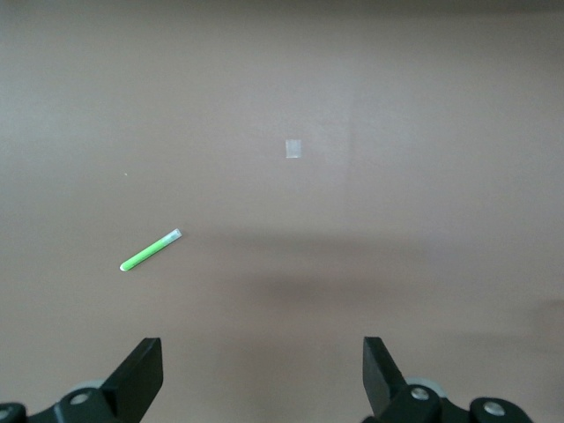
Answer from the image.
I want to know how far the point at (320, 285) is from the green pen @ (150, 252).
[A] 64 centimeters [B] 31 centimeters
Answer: [B] 31 centimeters
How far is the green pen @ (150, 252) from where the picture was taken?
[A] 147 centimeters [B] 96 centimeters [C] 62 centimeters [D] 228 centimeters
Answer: [C] 62 centimeters
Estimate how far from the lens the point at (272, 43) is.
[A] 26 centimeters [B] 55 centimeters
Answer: [B] 55 centimeters
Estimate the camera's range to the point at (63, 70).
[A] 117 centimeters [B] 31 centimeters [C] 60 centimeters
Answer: [C] 60 centimeters
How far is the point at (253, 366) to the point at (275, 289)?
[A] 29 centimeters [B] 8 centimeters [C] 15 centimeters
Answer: [C] 15 centimeters
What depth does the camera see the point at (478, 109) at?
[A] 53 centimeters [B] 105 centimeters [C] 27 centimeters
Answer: [A] 53 centimeters
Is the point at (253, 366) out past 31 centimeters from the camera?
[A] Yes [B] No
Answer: [A] Yes
